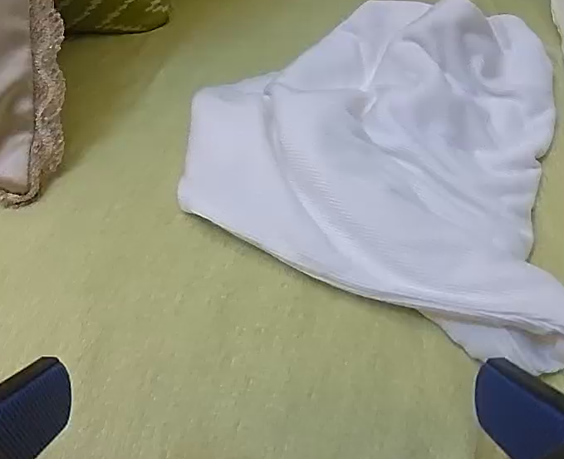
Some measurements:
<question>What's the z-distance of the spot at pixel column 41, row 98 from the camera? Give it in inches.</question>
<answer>12.5 in</answer>
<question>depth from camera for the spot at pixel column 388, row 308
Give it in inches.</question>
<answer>10.2 in</answer>
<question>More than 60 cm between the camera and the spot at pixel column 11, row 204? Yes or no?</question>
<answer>No</answer>
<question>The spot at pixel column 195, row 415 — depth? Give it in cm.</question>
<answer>22.6 cm</answer>
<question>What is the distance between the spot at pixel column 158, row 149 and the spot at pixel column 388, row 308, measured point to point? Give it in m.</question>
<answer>0.165 m</answer>
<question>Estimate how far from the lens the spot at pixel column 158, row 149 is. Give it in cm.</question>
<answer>34.6 cm</answer>
